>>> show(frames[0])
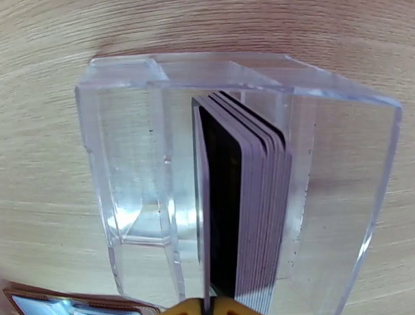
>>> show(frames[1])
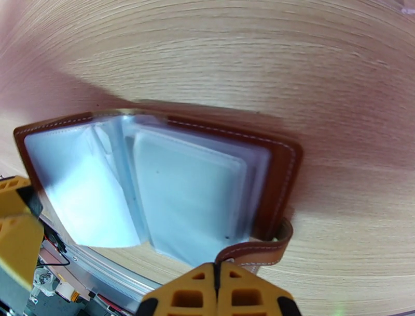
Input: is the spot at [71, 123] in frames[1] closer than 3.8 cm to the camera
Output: No
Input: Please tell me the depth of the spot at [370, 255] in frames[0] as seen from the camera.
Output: Approximately 16.9 cm
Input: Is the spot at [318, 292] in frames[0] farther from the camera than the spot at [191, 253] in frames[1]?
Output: Yes
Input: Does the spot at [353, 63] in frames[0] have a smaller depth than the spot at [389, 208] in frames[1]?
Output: No
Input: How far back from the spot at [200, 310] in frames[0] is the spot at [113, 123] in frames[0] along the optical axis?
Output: Approximately 6.8 cm
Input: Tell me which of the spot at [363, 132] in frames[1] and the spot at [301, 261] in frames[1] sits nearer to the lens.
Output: The spot at [363, 132] in frames[1]
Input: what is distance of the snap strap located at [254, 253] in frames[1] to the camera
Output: Approximately 9.2 cm
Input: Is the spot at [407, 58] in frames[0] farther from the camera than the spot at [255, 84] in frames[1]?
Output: Yes
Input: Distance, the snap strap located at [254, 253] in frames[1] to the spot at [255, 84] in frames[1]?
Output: Approximately 7.1 cm
